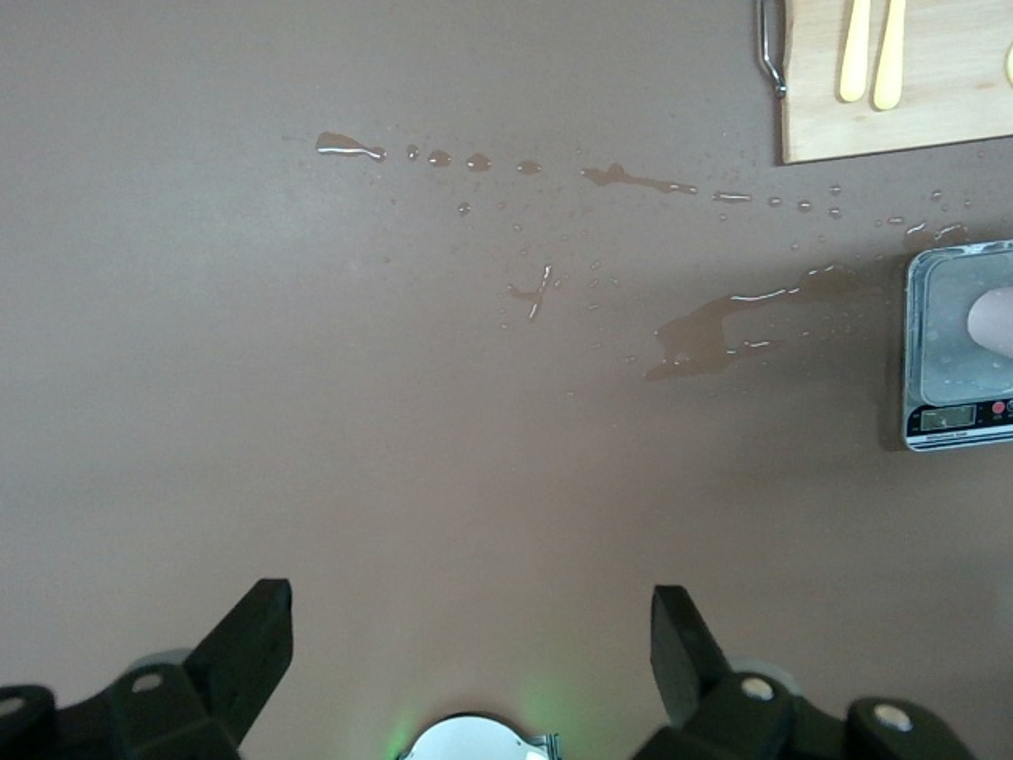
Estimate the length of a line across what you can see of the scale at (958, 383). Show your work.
Actual span ≈ 20.2 cm
Opposite edges: (957, 247), (957, 447)
Span in pixels = 447 - 247 = 200 px
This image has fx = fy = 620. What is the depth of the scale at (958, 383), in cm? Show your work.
Depth = focal length × actual span / span in pixels = 620 × 20.2 / 200 = 62.6 cm
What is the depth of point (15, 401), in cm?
61.8
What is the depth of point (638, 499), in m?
0.655
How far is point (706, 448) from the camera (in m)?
0.642
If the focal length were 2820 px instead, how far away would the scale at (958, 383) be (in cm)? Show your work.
Depth = focal length × actual span / span in pixels = 2820 × 20.2 / 200 = 284.8 cm
